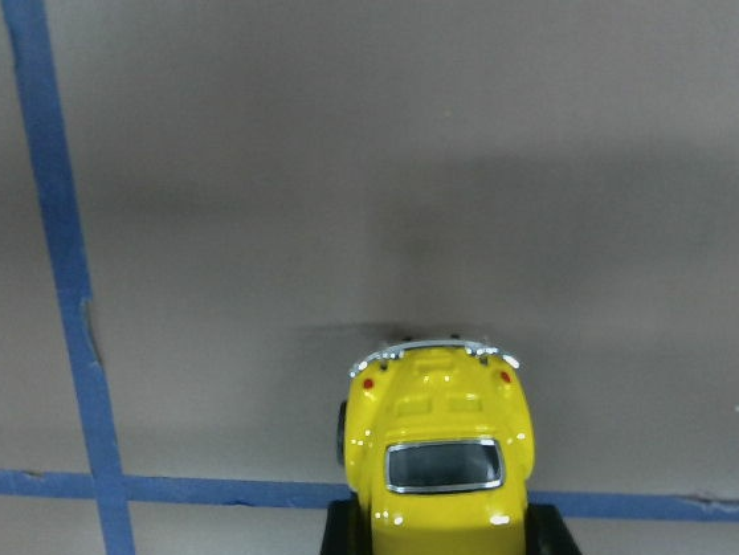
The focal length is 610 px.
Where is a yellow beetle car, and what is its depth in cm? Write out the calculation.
Position in the image: (435, 440)
Edge pixels: (351, 487), (525, 487)
Size in the image = 525 − 351 = 174 px
Physical size ≈ 4.0 cm
Distance from the camera = focal length × physical size / size in the image = 610 × 4.0 / 174 = 14.0 cm
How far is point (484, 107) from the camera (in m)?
0.150
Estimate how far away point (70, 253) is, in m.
0.167
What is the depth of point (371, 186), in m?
0.158
